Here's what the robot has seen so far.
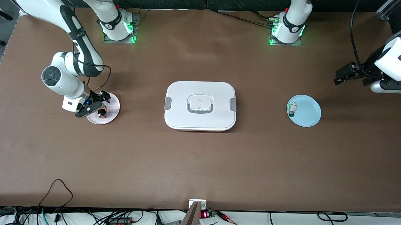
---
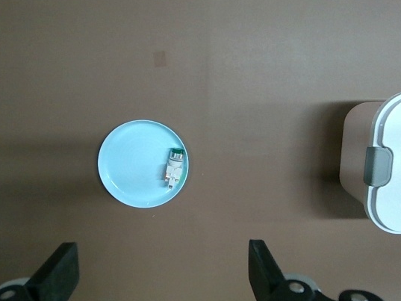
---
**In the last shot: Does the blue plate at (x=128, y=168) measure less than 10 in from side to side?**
Yes.

